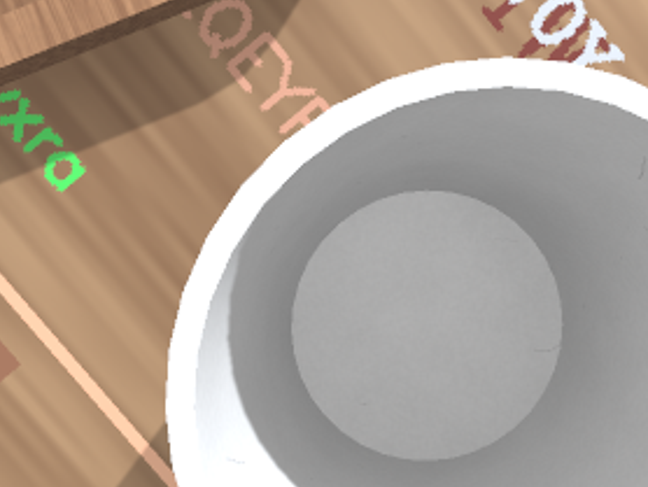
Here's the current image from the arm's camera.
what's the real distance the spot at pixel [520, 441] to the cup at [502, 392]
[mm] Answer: 10
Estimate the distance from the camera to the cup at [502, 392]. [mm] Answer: 209
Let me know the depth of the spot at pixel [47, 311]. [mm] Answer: 210
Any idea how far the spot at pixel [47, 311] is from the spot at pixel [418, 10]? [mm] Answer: 79
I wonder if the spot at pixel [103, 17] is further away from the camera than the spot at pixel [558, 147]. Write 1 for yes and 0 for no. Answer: 1
